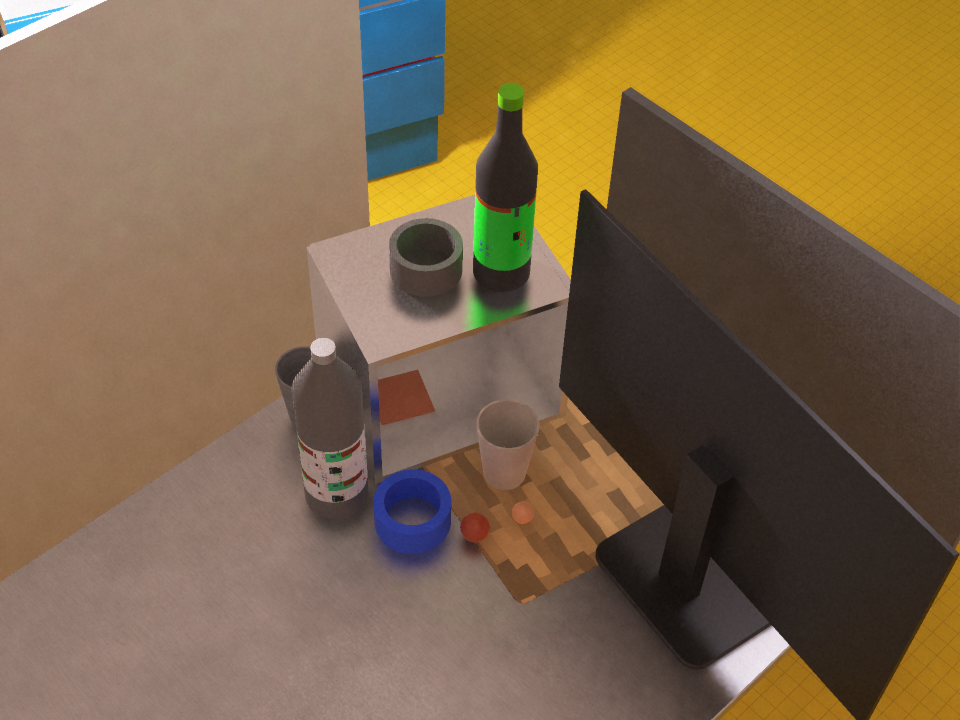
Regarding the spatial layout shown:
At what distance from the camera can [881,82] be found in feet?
11.420

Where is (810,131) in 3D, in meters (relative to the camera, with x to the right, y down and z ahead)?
(0.798, -0.552, 3.355)

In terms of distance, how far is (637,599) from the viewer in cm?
181.4

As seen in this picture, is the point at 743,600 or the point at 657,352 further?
the point at 743,600

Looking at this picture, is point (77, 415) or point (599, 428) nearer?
point (599, 428)

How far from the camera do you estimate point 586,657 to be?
5.814 feet

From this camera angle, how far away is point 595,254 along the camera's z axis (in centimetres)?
167.0

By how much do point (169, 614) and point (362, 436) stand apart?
339 millimetres

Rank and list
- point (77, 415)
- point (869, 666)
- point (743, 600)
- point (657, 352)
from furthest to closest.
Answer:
point (77, 415), point (743, 600), point (657, 352), point (869, 666)

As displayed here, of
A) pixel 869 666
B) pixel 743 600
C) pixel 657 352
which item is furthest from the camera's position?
pixel 743 600

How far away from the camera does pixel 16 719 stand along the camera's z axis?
1.699 m

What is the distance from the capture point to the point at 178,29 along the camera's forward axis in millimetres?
1929

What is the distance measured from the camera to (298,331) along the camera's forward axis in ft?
8.423

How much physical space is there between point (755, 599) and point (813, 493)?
0.853 feet

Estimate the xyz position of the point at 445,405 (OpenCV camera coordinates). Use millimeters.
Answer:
(-50, 66, 2009)

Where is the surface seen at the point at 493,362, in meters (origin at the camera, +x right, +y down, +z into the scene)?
(0.020, 0.004, 2.063)

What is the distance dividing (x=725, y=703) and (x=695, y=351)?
0.474 m

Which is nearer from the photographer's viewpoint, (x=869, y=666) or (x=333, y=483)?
(x=869, y=666)

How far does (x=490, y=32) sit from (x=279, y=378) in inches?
74.56

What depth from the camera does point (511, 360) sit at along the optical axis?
2.066 meters

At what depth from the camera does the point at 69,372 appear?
86.25 inches

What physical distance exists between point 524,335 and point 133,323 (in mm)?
650

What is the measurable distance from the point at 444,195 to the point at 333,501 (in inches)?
56.60
